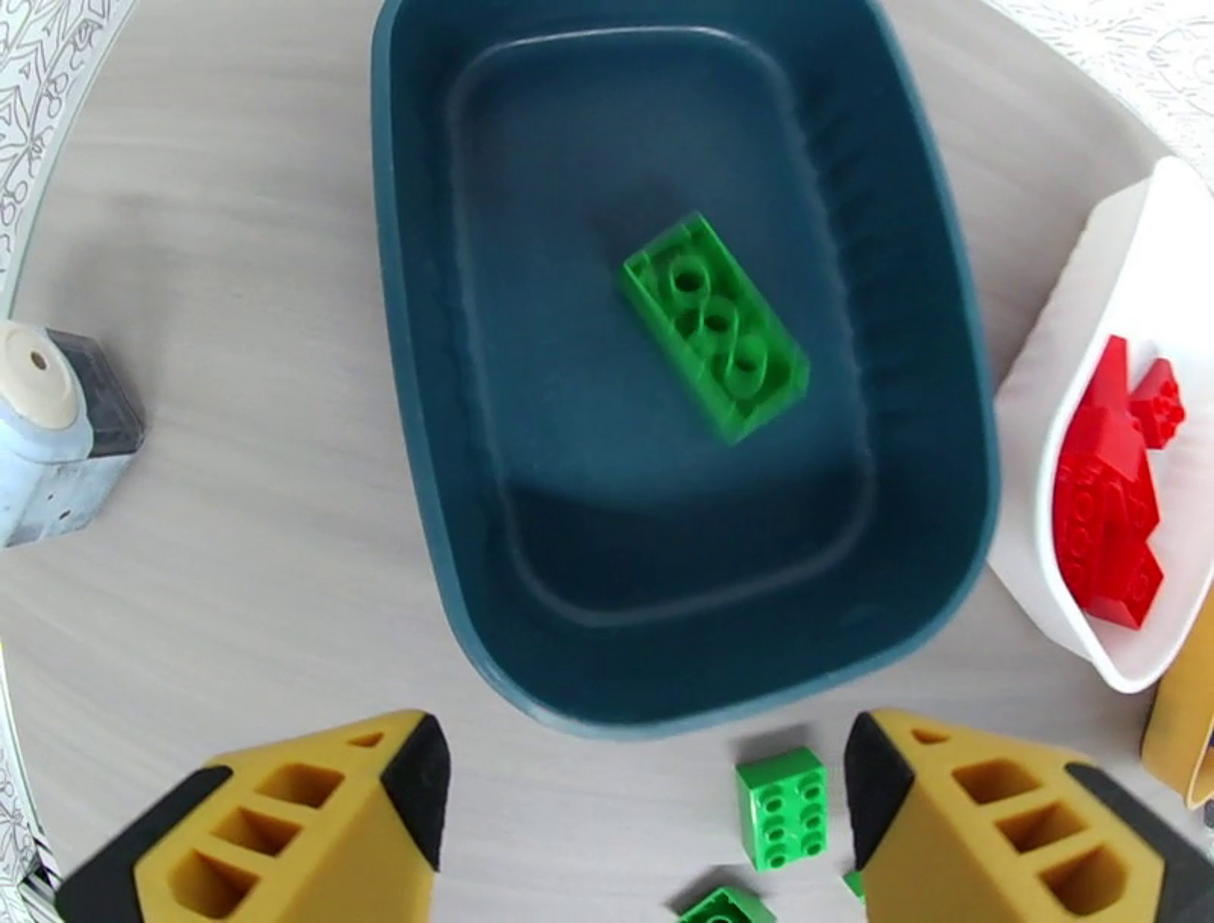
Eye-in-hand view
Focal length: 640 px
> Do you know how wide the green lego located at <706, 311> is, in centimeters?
~3.4 cm
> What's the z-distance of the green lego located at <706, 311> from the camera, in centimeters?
~19.4 cm
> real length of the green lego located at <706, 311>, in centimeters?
~6.6 cm
